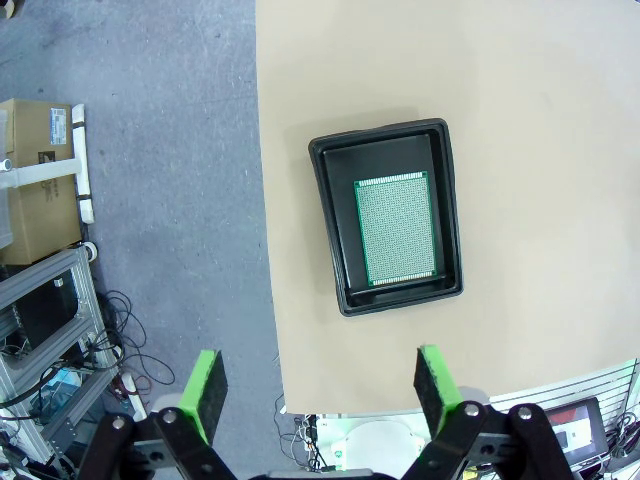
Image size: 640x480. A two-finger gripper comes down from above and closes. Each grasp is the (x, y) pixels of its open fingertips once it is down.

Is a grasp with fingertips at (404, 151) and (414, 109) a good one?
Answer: Yes

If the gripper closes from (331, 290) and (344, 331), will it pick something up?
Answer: No

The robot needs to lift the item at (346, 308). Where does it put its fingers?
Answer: [[428, 211], [458, 205]]

